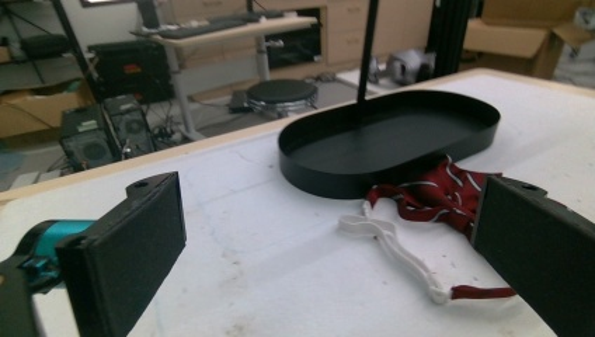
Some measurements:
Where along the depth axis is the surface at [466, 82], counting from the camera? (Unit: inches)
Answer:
22.9 in
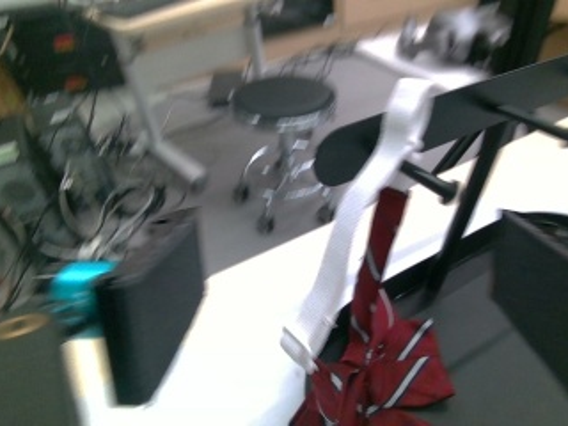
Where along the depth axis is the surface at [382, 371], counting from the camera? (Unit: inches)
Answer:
10.1 in
